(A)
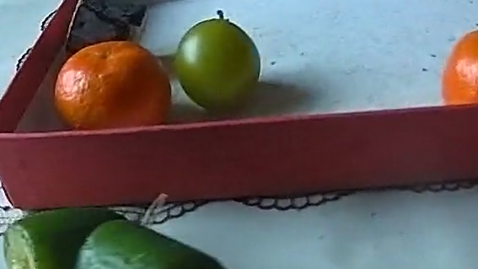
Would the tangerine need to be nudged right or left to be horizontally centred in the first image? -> right
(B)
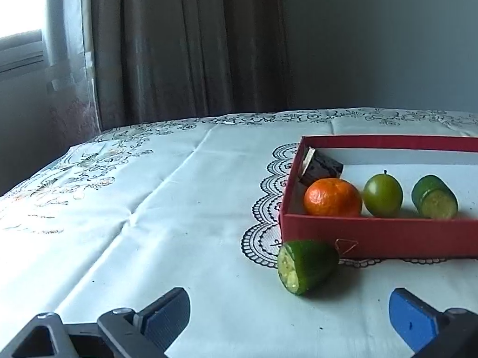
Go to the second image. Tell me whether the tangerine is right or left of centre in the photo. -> right
